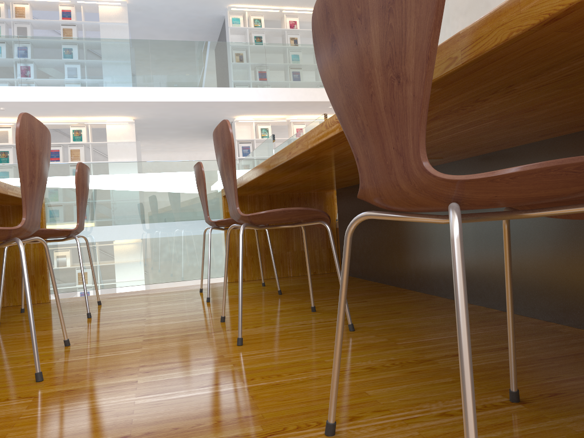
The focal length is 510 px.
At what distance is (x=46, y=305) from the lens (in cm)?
271

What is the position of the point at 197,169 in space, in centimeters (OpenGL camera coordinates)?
(-48, 25, -257)

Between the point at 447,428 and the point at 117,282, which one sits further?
the point at 117,282

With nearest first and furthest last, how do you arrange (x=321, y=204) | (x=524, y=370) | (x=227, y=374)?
1. (x=524, y=370)
2. (x=227, y=374)
3. (x=321, y=204)

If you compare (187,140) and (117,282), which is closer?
(117,282)

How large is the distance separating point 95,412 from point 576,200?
0.95 m

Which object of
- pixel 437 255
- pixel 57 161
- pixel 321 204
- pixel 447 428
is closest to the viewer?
pixel 447 428

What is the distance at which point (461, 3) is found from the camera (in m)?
9.11

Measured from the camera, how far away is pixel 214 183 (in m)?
3.30

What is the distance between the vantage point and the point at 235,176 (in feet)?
5.23

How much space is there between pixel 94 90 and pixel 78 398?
23.5 ft

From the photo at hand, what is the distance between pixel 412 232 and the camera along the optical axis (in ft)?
7.74

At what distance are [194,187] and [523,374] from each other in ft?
8.22

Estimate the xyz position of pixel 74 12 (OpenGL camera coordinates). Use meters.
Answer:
(-3.67, 3.48, -8.54)

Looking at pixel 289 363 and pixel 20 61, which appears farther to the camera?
pixel 20 61

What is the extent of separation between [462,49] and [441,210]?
228mm

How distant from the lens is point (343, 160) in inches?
67.9

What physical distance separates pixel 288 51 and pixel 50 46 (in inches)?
142

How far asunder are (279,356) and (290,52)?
765cm

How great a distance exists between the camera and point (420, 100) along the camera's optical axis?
55 cm

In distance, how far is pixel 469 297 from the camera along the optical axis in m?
1.95

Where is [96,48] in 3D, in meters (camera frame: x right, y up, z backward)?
(-2.93, 2.55, -7.57)

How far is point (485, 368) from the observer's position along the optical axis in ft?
3.75
